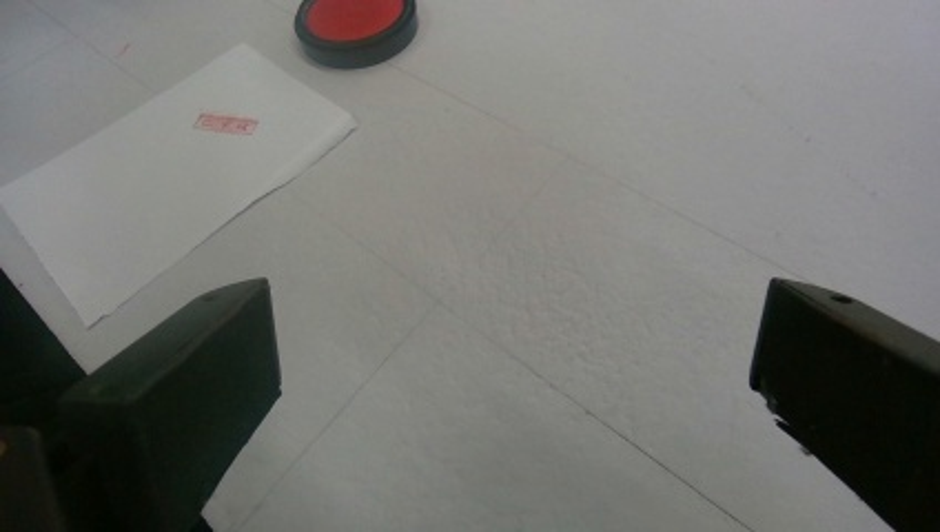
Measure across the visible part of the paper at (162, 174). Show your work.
Real size ≈ 14.7 cm
Endpoints: (40, 261), (296, 81)
Size in pixels = √((296 − 40)² + (261 − 81)²) = 313 px
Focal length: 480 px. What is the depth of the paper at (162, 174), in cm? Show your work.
Depth = focal length × real size ÷ size in pixels = 480 × 14.7 ÷ 313 = 22.5 cm
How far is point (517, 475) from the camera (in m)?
0.158
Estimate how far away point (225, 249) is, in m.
0.211
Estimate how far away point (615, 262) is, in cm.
19.3
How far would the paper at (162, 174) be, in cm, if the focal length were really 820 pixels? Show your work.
Depth = focal length × real size ÷ size in pixels = 820 × 14.7 ÷ 313 = 38.5 cm
